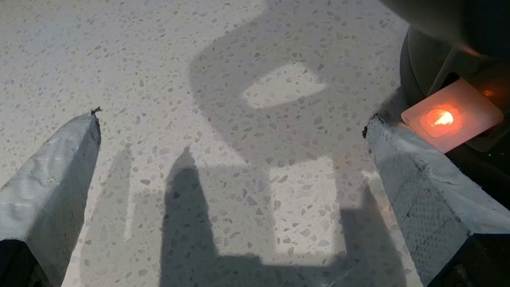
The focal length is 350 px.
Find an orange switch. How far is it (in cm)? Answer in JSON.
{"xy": [455, 114], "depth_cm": 10.5}
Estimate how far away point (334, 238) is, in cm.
14.8
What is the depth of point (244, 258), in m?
0.154
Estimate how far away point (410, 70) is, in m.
0.157
